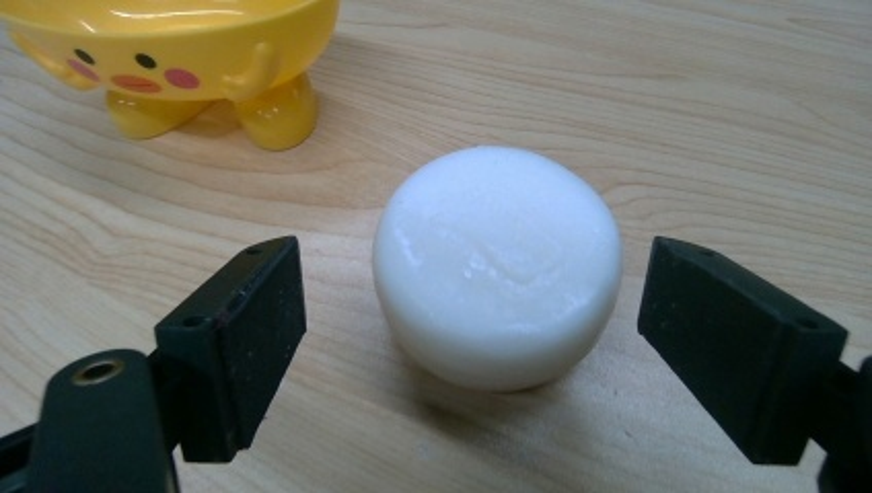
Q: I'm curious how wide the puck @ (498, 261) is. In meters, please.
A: 0.060 meters or so.
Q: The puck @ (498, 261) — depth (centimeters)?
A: Depth: 10.7 centimeters.
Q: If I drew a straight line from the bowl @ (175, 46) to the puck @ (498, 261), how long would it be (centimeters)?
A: I get 11.5 centimeters.
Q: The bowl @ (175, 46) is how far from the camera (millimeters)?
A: Somewhere near 132 millimeters.
